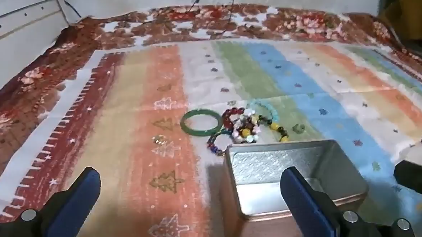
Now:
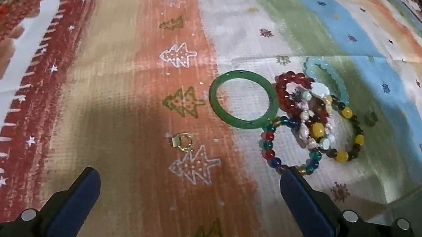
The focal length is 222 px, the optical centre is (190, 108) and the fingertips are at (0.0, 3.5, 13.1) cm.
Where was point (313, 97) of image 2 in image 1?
[244, 116]
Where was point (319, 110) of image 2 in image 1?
[247, 122]
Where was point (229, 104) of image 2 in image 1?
[192, 125]
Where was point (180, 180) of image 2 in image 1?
[156, 155]
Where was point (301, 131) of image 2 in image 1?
[233, 134]
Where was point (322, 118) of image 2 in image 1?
[249, 127]
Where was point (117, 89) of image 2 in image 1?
[128, 118]
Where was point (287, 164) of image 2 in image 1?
[221, 150]
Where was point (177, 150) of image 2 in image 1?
[157, 143]
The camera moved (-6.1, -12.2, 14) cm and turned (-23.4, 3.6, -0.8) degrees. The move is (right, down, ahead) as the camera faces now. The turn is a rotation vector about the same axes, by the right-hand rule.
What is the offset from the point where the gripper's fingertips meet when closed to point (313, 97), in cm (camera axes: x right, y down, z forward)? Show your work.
Same point in image 1: (244, 116)
Lens distortion: too large to triangulate
Depth ≈ 21.4 cm
Right of the camera ≈ 13.3 cm
Down from the camera ≈ -1.2 cm
Offset = (right, down, depth) − fingertips = (13.3, -1.2, 21.4) − (0.0, 3.5, 13.1) = (13.3, -4.7, 8.3) cm
Between the fingers? no
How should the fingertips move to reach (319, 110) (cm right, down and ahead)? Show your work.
Same point in image 1: (247, 122)
Lens distortion: too large to triangulate
Depth ≈ 20.2 cm
Right of the camera ≈ 13.3 cm
Down from the camera ≈ 0.2 cm
Offset = (right, down, depth) − fingertips = (13.3, 0.2, 20.2) − (0.0, 3.5, 13.1) = (13.3, -3.3, 7.1) cm
Between the fingers? no
